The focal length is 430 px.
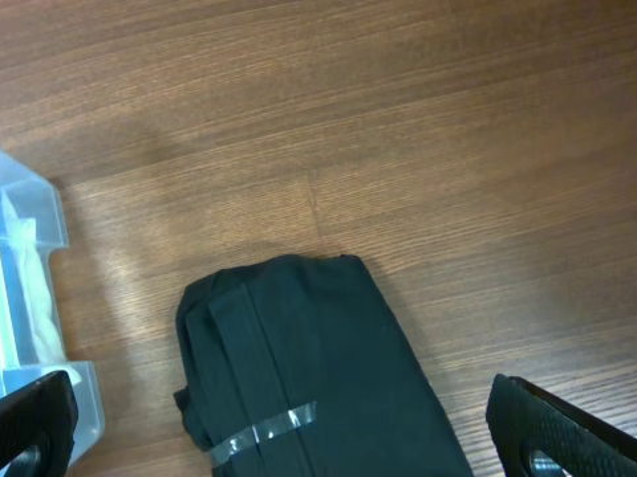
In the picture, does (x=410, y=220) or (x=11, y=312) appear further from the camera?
(x=410, y=220)

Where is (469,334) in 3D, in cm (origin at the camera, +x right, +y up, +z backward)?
(12.2, -7.8, -35.8)

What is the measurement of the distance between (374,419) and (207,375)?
12.5 cm

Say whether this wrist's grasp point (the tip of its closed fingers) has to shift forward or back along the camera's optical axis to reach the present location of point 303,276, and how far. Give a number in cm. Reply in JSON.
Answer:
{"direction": "forward", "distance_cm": 23.2}

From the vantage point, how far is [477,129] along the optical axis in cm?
38.4

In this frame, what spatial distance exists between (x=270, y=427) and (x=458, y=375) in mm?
157

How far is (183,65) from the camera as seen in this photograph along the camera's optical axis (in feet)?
1.286

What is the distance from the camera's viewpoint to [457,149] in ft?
1.252

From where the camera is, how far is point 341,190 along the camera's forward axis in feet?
1.232

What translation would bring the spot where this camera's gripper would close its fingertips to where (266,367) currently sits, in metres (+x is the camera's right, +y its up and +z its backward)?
(-0.032, -0.058, -0.212)

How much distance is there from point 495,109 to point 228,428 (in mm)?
342

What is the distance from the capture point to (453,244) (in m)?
0.369

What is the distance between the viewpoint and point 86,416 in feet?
1.067

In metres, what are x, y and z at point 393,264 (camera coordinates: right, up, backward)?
(0.062, -0.022, -0.366)

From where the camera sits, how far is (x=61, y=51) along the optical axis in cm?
39.4

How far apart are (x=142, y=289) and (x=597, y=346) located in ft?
1.240

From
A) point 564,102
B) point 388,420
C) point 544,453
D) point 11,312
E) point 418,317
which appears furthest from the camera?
point 564,102

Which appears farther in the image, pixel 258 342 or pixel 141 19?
pixel 141 19

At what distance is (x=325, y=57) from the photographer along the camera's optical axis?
15.50 inches

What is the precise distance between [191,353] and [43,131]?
252mm

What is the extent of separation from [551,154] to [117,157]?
383mm

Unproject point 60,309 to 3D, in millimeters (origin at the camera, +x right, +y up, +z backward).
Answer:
(-224, -62, -358)

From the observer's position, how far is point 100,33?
15.62 inches

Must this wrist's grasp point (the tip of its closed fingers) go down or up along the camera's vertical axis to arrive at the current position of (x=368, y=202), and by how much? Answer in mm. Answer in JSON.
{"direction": "up", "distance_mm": 66}

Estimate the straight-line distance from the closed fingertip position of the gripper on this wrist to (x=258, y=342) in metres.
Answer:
0.221

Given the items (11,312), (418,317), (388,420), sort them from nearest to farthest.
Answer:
(11,312) → (388,420) → (418,317)

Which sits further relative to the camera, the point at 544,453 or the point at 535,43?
the point at 535,43
